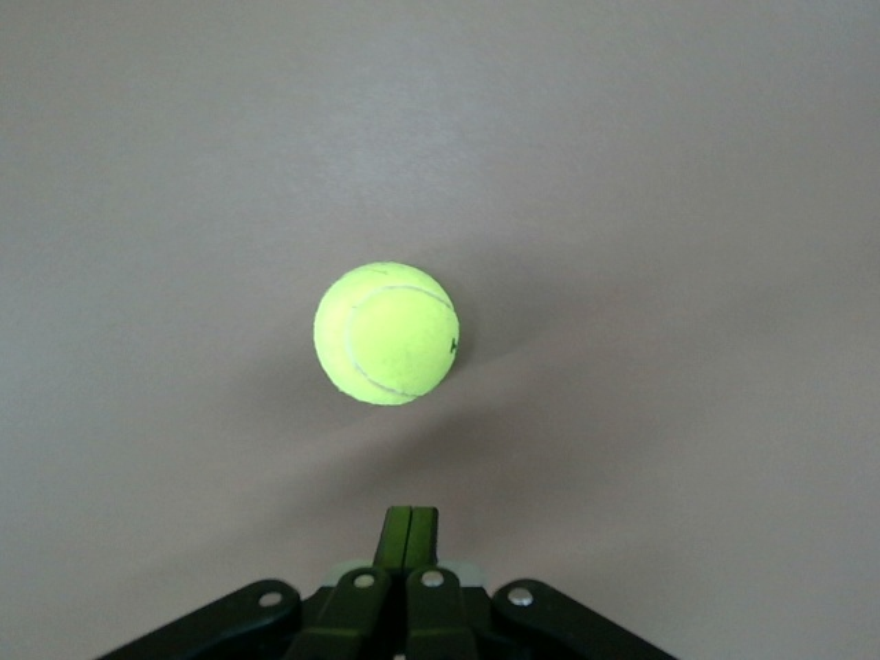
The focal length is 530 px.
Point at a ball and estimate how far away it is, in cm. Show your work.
Location: (387, 322)
Edge pixels: (314, 334), (458, 334)
Size in the image = 458 - 314 = 144 px
Physical size ≈ 6.4 cm
Distance from the camera = focal length × physical size / size in the image = 530 × 6.4 / 144 = 23.6 cm
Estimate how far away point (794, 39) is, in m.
0.26
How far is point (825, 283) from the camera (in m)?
0.28
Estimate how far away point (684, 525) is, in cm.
30.0
